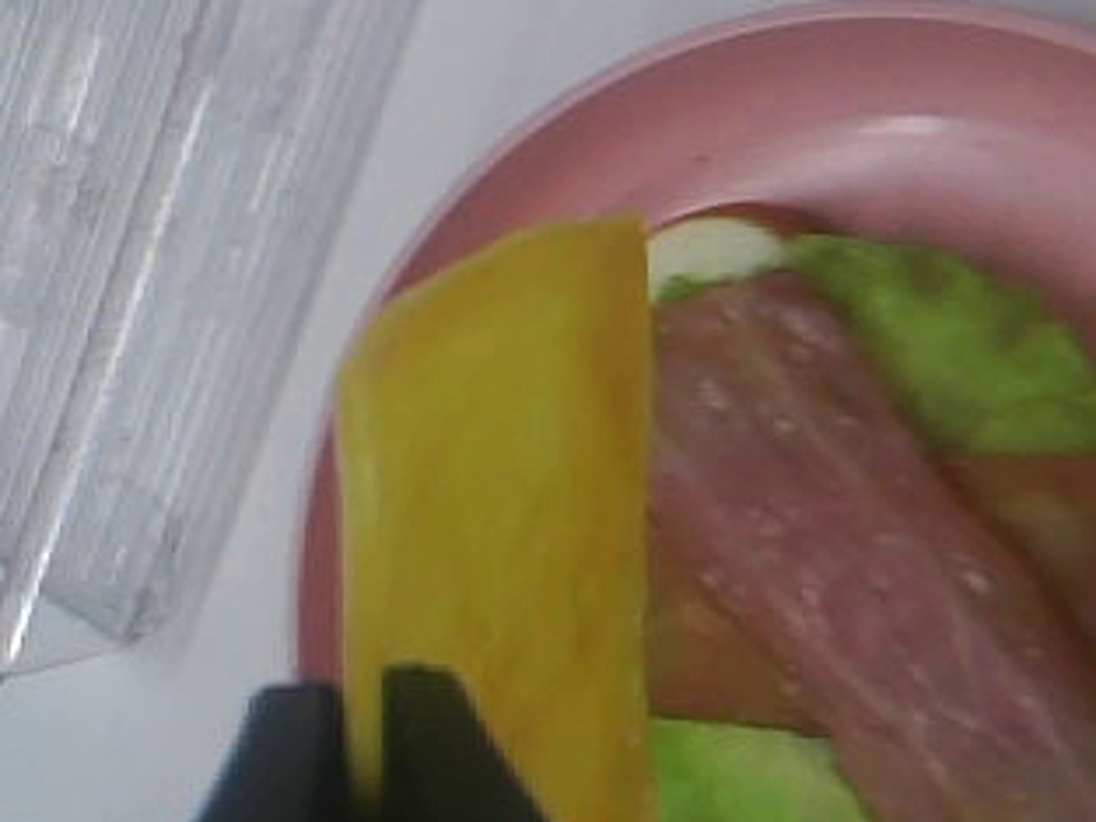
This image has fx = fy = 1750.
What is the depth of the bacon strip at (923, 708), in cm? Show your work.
Actual size ≈ 4.2 cm
Edge pixels: (843, 772), (1053, 608)
Size in pixels = sqrt((1053 - 843)^2 + (772 - 608)^2) = 266 px
Distance from the camera = focal length * actual size / size in pixels = 1750 * 4.2 / 266 = 27.6 cm
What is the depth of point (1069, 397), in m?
0.257
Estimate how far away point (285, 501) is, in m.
0.379
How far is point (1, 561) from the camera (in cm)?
42.8
